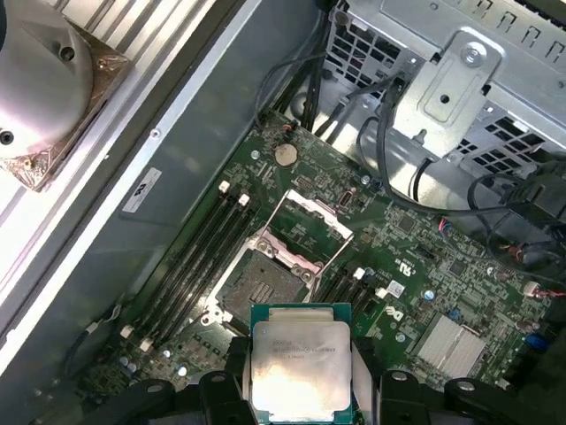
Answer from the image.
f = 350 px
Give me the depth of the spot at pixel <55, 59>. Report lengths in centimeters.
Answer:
29.5 centimeters
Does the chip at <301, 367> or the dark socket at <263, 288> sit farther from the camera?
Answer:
The dark socket
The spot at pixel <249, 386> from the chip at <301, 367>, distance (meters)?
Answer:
0.023 meters
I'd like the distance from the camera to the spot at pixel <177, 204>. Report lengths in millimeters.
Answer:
271 millimeters
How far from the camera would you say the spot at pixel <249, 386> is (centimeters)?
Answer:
14.7 centimeters
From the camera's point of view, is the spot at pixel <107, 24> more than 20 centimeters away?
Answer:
Yes
